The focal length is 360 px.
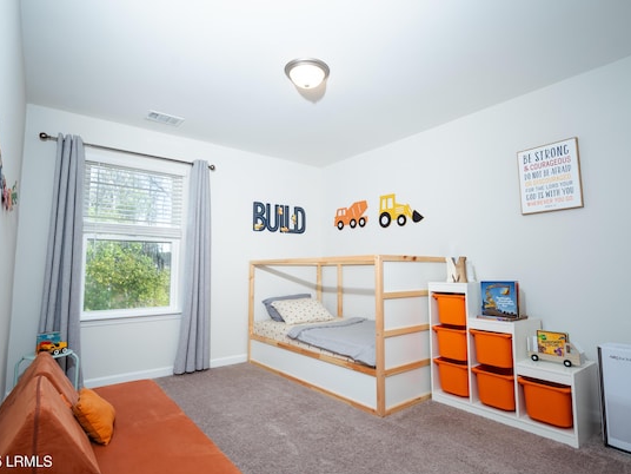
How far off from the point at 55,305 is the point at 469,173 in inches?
142

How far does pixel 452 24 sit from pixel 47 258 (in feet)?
11.1

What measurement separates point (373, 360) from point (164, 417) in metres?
1.39

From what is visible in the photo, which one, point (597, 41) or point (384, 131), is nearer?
point (597, 41)

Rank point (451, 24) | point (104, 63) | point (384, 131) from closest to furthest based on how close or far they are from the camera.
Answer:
point (451, 24) < point (104, 63) < point (384, 131)

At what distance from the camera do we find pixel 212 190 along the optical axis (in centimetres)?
399

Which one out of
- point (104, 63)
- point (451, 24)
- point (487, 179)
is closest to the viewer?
point (451, 24)

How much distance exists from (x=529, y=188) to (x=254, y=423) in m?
2.59

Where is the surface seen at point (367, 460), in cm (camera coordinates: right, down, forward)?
(29, 120, 194)

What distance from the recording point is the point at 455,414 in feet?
8.20

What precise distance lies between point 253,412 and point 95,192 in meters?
2.39

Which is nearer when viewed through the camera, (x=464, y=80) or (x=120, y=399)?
(x=120, y=399)

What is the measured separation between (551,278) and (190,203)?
130 inches

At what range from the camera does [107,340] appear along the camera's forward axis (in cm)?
333

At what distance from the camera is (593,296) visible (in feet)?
7.65

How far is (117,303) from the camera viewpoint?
349 centimetres

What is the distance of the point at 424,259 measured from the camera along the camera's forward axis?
2.93 m

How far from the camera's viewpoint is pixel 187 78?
2.65 m

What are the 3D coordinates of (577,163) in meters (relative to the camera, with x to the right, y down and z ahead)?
(1.84, -0.51, 2.43)

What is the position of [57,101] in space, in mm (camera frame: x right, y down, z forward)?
(-2106, -1105, 3081)

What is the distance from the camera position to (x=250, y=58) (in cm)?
237

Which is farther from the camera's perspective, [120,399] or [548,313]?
[548,313]

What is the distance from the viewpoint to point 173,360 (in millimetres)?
3632
